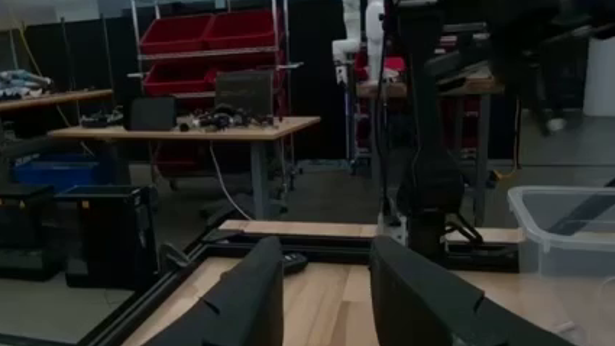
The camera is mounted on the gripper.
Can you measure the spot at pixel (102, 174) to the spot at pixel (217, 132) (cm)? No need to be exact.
101 centimeters.

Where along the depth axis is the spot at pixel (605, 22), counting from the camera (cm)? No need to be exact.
42 centimeters.

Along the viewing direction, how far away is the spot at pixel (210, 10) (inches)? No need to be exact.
146 inches.

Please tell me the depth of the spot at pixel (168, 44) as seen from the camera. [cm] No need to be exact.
358 centimeters.

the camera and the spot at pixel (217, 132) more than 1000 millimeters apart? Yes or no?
Yes.

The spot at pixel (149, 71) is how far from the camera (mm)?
3642 millimeters.

